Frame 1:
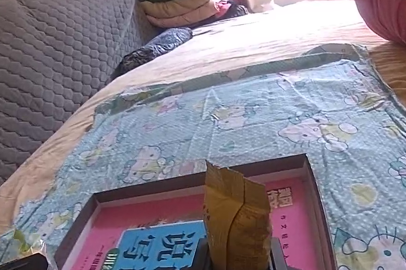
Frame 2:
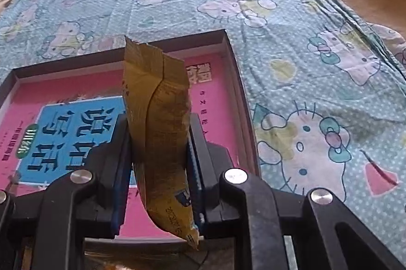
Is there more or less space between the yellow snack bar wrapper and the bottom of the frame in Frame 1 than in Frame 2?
Less
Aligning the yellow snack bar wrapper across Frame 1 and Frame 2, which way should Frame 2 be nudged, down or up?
Down
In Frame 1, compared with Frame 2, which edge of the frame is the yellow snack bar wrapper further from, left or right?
Left
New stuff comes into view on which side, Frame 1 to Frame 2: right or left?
Right
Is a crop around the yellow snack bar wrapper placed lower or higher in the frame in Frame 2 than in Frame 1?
Higher
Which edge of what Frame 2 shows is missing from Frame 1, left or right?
Right
